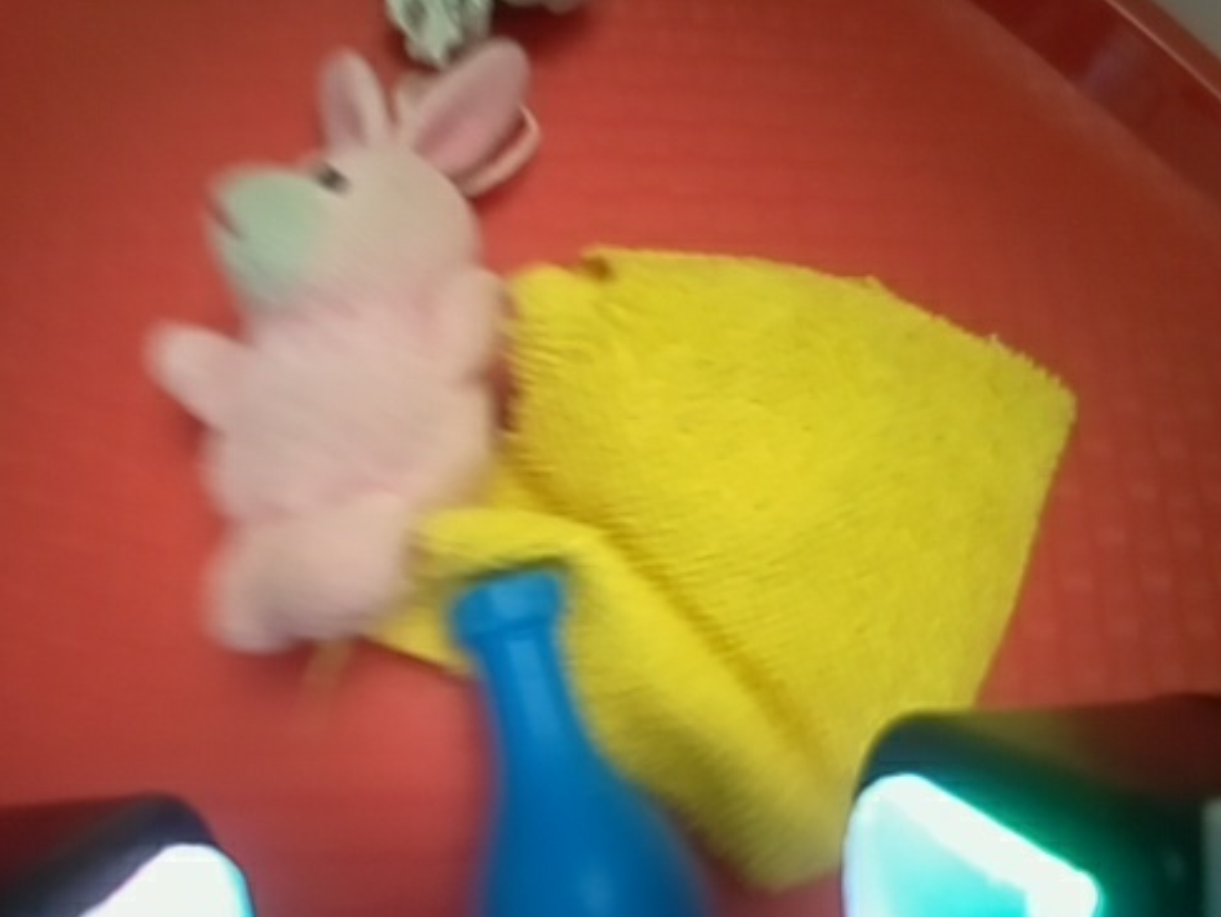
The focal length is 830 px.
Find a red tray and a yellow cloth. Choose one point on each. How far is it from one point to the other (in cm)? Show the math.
Red tray: at (963, 119), depth: about 16.4 cm
Yellow cloth: at (785, 476), depth: about 11.7 cm
Gap across the image: about 9.3 cm
Depth gap = 16.4 - 11.7 = 4.7 cm
Total distance = sqrt(gap across the image^2 + depth gap^2) = sqrt(9.3^2 + 4.7^2) = 10.4 cm
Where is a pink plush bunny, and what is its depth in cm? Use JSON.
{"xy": [350, 400], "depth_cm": 10.9}
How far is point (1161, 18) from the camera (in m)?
0.158
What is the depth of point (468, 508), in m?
0.112
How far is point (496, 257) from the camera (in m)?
0.149
